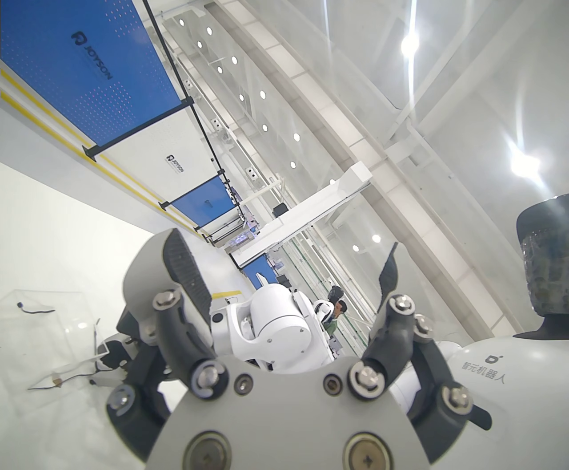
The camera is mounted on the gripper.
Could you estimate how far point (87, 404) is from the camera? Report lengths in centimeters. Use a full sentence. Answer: The range from the camera to point (87, 404) is 23.4 cm.
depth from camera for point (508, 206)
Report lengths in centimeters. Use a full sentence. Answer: From the lens, point (508, 206) is about 313.5 cm away.
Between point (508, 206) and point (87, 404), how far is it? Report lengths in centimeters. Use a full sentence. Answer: Measured in 3D, the distance from point (87, 404) to point (508, 206) is 474.0 cm.
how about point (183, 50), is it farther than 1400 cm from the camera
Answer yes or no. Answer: no
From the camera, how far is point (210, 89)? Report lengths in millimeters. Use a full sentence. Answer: The estimated depth of point (210, 89) from the camera is 6372 mm.
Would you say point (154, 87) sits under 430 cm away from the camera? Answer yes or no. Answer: yes
